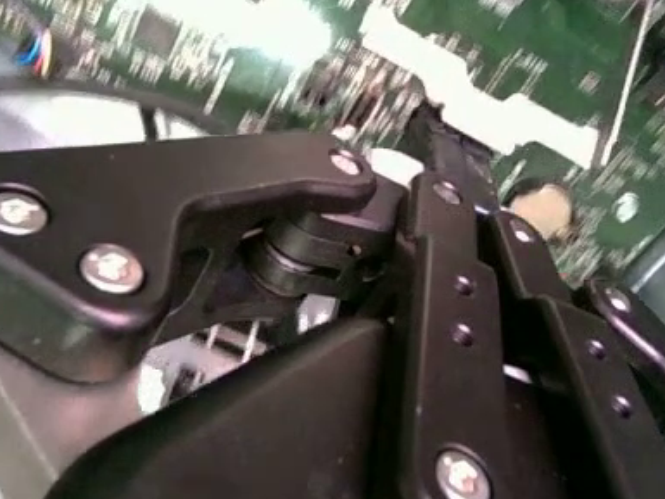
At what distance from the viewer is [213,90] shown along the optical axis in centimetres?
19.7

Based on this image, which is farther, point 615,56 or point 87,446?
point 615,56

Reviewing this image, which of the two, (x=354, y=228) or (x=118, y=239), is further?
(x=354, y=228)

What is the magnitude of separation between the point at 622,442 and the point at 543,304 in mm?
27

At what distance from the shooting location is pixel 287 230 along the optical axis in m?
0.109

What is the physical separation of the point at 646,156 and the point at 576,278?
4.8 centimetres

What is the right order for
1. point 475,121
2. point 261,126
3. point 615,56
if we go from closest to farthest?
point 475,121, point 615,56, point 261,126

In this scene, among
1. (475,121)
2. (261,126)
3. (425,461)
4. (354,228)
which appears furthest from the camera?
(261,126)

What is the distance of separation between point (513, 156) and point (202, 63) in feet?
0.308

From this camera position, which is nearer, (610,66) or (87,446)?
(87,446)

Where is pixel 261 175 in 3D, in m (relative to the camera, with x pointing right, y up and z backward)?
(-0.010, 0.011, -0.101)

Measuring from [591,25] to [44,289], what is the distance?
15.9 cm

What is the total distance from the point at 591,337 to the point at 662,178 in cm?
12.7

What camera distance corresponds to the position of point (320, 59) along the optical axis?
0.620 feet

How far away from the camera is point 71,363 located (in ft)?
0.231

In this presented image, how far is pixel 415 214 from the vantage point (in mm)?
110

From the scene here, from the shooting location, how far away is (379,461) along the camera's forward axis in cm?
6.8

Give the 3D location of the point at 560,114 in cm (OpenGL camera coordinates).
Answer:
(6.6, 3.9, -19.2)

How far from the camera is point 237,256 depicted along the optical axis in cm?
11.2

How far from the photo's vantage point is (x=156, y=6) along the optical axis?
185 mm

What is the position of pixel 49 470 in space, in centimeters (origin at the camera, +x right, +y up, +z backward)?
(-2.5, -2.0, -6.4)

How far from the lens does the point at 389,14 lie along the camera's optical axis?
0.180 meters

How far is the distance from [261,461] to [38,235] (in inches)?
1.26
